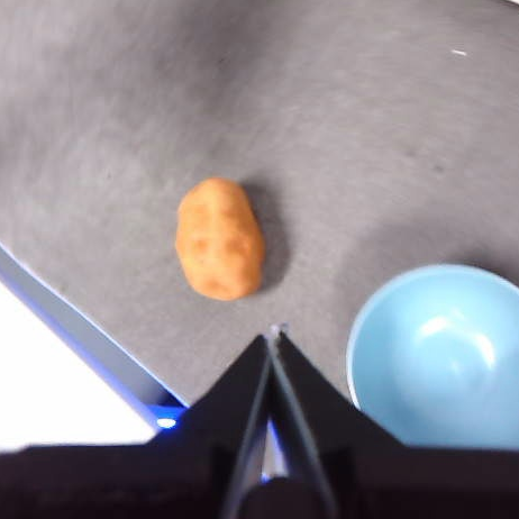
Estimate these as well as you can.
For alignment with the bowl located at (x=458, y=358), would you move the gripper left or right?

right

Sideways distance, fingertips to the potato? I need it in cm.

3.8 left

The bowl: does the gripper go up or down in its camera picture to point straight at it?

down

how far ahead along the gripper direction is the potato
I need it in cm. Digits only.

22.3

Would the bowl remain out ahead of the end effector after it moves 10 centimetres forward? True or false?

true

